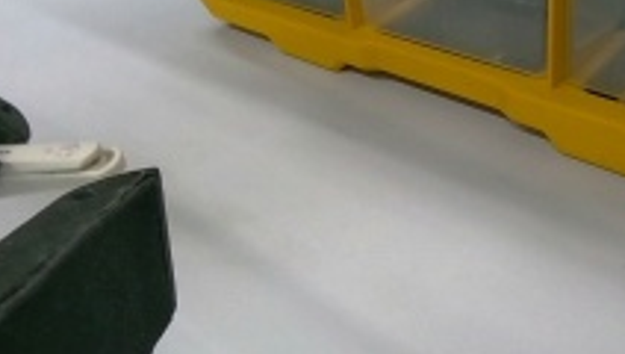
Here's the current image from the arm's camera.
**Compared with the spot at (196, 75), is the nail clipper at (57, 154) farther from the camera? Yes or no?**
no

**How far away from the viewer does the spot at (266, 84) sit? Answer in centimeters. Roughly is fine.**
36 cm

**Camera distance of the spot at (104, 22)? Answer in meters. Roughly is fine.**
0.49 m

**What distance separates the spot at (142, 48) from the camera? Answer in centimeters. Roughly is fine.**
44 cm

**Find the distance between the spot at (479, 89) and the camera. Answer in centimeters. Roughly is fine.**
28 cm

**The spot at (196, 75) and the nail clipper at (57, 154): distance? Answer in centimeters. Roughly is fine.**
19 cm

